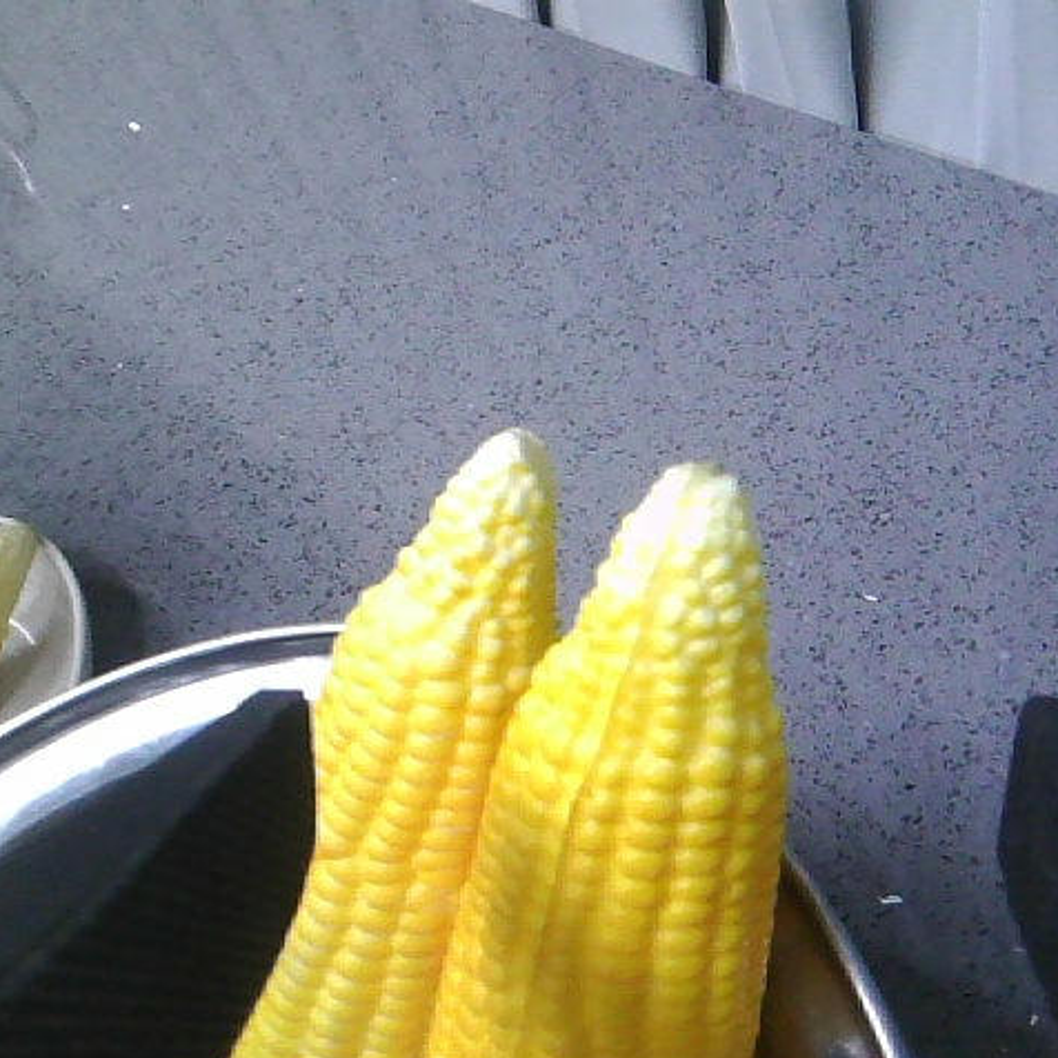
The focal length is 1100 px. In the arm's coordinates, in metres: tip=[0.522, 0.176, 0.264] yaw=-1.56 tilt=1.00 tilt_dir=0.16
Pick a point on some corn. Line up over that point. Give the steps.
Corn: pixel (610, 943)
Where the gripper would land: (712, 849)
Offset right in the picture ≈ -0.014 m
Offset up in the picture ≈ -0.010 m
Picture right, in the arm's axes = (cos(yaw), sin(yaw)) = (cos(-1.56), sin(-1.56)) = (0.011, -1.000)
Picture up, in the arm's axes = (-sin(yaw), cos(yaw)) = (1.000, 0.011)
Move = offset right · picture right + offset up · picture up = -0.014 · (0.011, -1.000) + (-0.010) · (1.000, 0.011) = (-0.010, 0.014) m
New position = tip + move = (0.522, 0.176) + (-0.010, 0.014) = (0.512, 0.190) m
Distance to move = √((-0.010)² + 0.014²) = 0.017 m
Lined up already (within 0.02 m)? 0.017 < 0.02, so yes
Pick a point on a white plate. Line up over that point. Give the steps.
White plate: pixel (41, 661)
Where the gripper would land: (712, 849)
Offset right in the picture ≈ -0.272 m
Offset up in the picture ≈ 0.138 m
Picture right, in the arm's axes = (cos(yaw), sin(yaw)) = (cos(-1.56), sin(-1.56)) = (0.011, -1.000)
Picture up, in the arm's axes = (-sin(yaw), cos(yaw)) = (1.000, 0.011)
Move = offset right · picture right + offset up · picture up = -0.272 · (0.011, -1.000) + 0.138 · (1.000, 0.011) = (0.135, 0.274) m
New position = tip + move = (0.522, 0.176) + (0.135, 0.274) = (0.657, 0.450) m
Distance to move = √(0.135² + 0.274²) = 0.305 m
Lined up already (within 0.02 m)? 0.305 ≥ 0.02, so no
